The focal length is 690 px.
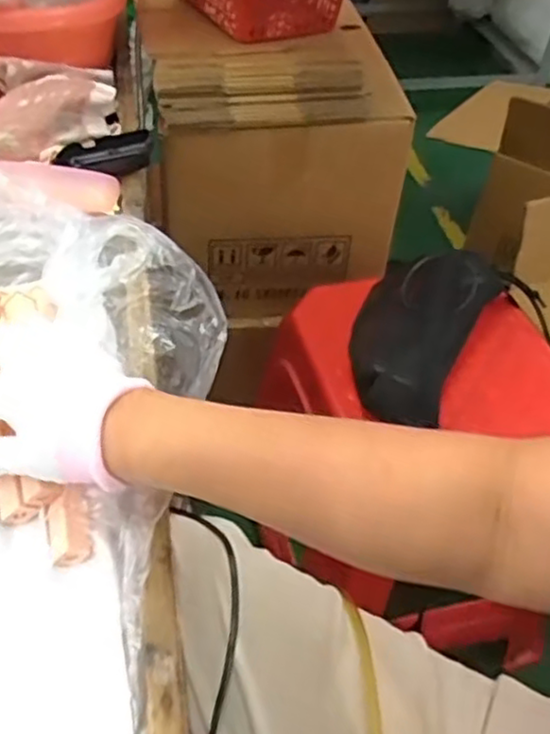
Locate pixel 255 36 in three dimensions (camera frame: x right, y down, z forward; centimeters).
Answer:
(-2.3, -41.9, 82.7)

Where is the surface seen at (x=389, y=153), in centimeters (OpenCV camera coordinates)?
(14.6, -27.2, 86.5)

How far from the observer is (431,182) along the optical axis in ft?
6.344

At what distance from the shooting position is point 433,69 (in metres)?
2.051

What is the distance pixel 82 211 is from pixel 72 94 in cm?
14.8

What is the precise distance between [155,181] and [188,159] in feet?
0.184

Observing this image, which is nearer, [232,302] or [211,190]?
[211,190]

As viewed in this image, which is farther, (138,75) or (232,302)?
(232,302)

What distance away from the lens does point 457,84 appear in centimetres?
208.8

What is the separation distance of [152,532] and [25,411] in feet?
0.344

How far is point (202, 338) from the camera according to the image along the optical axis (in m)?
0.559

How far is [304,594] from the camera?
532 millimetres

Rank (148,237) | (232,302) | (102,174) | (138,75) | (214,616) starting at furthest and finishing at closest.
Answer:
(232,302), (138,75), (102,174), (148,237), (214,616)

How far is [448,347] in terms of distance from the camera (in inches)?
29.34

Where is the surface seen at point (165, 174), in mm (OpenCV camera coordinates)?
(-140, -248, 853)

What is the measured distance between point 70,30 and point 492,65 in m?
1.802

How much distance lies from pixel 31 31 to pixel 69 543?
1.917ft

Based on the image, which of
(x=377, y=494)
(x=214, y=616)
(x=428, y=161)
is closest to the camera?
(x=377, y=494)

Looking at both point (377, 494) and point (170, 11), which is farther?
point (170, 11)

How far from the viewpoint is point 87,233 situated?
602 mm

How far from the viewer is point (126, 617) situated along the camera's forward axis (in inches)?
15.74

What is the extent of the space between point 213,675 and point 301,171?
0.594 metres

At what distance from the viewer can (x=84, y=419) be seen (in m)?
0.406
